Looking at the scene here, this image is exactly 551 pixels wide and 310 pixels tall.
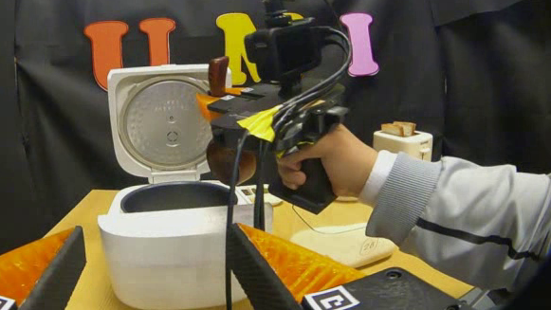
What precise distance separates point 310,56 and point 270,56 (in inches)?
2.36

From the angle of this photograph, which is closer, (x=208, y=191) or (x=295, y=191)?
(x=295, y=191)

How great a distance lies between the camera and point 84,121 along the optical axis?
2.912 feet

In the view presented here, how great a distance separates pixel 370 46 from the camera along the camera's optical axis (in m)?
1.250

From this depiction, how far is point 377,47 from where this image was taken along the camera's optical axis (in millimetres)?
1267

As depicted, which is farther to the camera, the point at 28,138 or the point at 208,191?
the point at 28,138

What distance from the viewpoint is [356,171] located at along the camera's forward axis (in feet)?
1.044

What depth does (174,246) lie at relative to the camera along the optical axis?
33.0 centimetres

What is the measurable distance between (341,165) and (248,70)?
0.875 metres

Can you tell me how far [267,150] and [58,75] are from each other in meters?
0.942

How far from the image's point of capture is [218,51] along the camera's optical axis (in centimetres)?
102.3

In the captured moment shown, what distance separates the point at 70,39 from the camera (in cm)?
79.2

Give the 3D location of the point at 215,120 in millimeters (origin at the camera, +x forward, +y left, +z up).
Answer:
(302, 61, 39)

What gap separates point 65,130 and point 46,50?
1.122 feet

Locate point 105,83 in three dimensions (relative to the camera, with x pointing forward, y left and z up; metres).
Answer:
(0.891, 0.576, 0.271)

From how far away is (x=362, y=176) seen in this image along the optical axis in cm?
32.1

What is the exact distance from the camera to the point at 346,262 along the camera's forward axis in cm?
48.7

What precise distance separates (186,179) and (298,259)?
504mm

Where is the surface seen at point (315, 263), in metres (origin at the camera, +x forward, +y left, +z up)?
(0.118, -0.020, -0.050)

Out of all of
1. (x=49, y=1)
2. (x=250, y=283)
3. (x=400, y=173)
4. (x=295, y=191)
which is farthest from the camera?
(x=49, y=1)

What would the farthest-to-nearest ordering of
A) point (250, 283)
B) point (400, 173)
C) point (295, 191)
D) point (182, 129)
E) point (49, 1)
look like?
point (49, 1) > point (182, 129) > point (295, 191) > point (400, 173) > point (250, 283)

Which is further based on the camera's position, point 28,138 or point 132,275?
point 28,138

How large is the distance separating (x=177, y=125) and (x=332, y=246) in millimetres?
375
